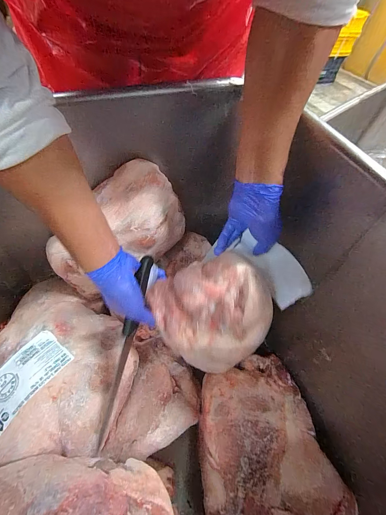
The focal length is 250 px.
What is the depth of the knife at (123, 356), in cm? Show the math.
Opposite edges: (147, 255), (97, 454)
Real size parallel to the image plane ≈ 35.0 cm
Size in pixels = √((147 - 97)² + (454 - 255)²) = 205 px
Depth = focal length · real size / size in pixels = 250 · 35.0 / 205 = 42.7 cm
